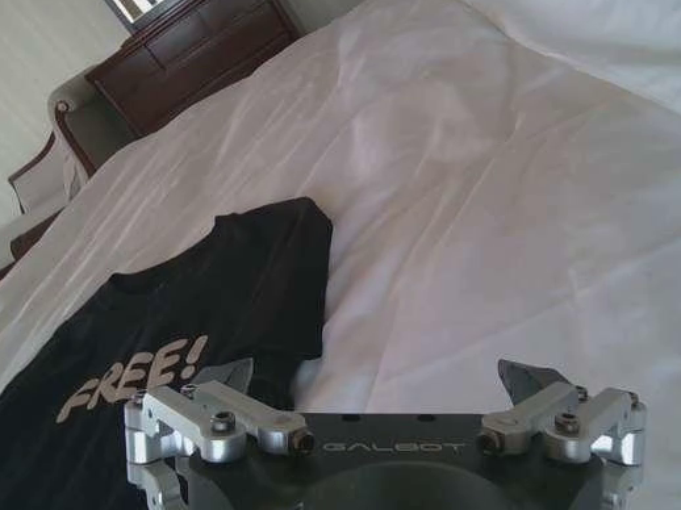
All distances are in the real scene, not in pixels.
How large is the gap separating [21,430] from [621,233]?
573mm

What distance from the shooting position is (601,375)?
261mm

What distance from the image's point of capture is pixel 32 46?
127.07 inches

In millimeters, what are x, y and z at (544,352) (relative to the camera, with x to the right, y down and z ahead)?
(115, 55, 287)

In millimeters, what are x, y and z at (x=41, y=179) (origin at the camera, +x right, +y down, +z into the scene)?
(-2067, -523, 3580)

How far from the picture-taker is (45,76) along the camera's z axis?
10.926ft

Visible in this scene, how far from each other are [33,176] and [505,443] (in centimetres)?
411.5

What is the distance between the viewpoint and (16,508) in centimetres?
44.4

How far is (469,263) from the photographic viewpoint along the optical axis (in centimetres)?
36.3

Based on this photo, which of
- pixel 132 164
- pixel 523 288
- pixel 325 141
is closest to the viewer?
pixel 523 288

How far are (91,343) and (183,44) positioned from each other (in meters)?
2.615

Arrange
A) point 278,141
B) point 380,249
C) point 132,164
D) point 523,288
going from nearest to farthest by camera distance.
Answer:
1. point 523,288
2. point 380,249
3. point 278,141
4. point 132,164

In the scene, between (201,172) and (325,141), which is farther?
(201,172)

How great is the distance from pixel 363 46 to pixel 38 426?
2.519 feet

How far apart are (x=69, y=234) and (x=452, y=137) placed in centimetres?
96.9

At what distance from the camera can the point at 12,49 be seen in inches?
127.04

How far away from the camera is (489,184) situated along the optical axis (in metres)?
0.420

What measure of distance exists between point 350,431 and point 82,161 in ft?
10.438

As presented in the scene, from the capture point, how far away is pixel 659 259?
287 millimetres

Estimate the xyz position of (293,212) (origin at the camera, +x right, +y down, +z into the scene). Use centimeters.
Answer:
(-5.1, -4.7, 56.9)

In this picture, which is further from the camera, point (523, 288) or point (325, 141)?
point (325, 141)

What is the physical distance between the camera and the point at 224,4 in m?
2.732

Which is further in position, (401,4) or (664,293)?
(401,4)
